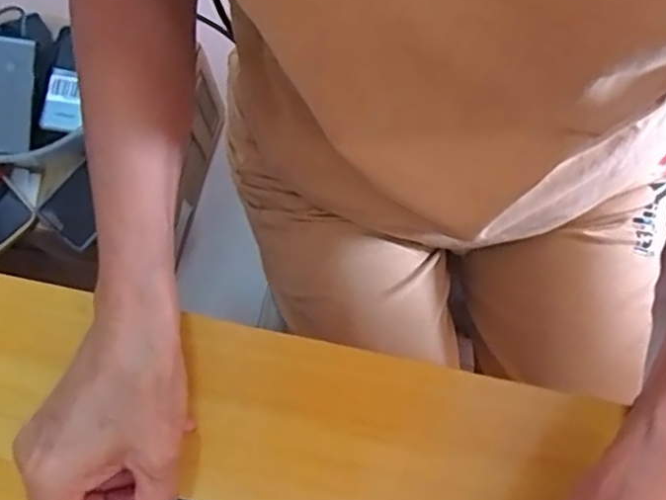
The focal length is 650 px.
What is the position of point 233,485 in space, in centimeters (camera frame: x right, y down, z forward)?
(-5.1, 12.1, 33.2)

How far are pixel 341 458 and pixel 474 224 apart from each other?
15.2 cm

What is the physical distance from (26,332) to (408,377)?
0.694ft

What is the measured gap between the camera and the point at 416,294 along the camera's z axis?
1.473 ft

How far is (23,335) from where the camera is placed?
0.355 meters

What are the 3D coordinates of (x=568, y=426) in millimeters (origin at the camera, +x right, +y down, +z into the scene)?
(120, 90, 337)

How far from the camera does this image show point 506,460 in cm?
33.1

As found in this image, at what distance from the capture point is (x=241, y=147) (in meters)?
0.468

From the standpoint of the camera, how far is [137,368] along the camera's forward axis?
0.934ft

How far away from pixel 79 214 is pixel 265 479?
0.480 meters

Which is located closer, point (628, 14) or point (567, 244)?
point (628, 14)

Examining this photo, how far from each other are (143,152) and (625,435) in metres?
0.251

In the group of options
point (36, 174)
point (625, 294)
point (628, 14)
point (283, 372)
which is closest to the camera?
point (628, 14)

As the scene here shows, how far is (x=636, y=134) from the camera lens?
396mm

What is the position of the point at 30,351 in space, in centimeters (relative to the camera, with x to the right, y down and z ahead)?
(-16.7, 5.6, 35.3)

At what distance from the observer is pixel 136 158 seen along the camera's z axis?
31.4 centimetres

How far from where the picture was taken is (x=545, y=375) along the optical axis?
418 mm

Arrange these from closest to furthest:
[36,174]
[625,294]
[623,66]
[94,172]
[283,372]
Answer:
[623,66], [94,172], [283,372], [625,294], [36,174]

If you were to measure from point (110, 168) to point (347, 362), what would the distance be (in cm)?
15.8

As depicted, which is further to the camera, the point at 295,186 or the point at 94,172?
the point at 295,186

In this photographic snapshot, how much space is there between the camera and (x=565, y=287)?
44.0cm

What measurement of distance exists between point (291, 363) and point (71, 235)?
1.476ft
